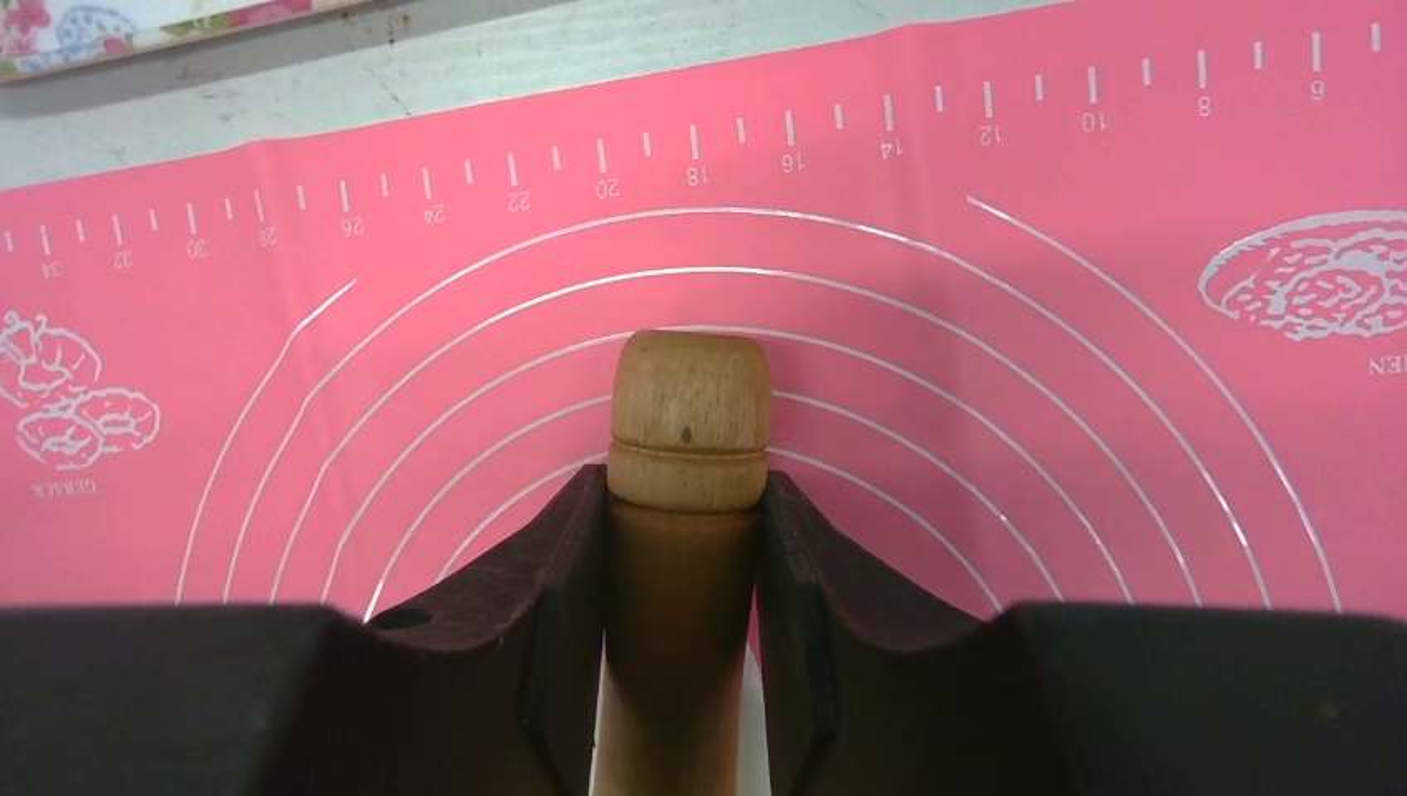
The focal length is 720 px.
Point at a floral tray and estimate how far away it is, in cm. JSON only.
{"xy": [37, 53], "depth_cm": 15.6}
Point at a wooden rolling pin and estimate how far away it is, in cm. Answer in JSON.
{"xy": [691, 402], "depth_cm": 11.9}
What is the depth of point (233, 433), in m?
0.17
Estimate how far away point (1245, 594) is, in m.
0.14
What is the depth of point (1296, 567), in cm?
14.0
